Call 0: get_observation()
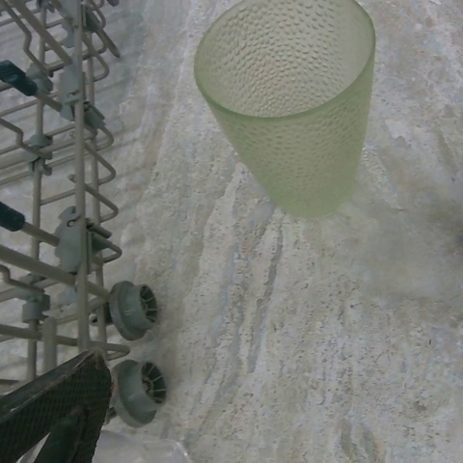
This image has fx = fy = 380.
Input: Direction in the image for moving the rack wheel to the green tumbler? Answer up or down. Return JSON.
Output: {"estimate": "up"}
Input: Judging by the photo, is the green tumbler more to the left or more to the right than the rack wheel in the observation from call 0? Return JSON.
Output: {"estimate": "right"}
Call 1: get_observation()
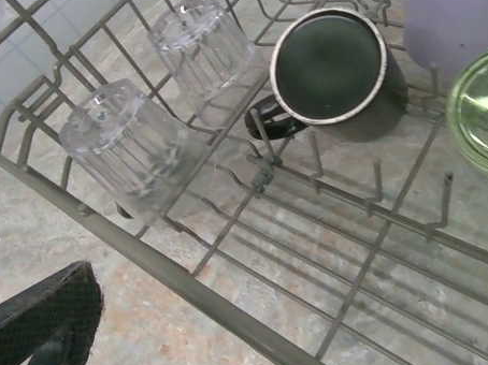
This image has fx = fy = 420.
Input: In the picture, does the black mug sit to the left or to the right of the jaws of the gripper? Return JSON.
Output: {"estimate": "right"}
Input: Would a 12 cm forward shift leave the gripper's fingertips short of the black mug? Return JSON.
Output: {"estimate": true}
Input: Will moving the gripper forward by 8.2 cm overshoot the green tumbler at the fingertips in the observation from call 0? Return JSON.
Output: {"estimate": false}
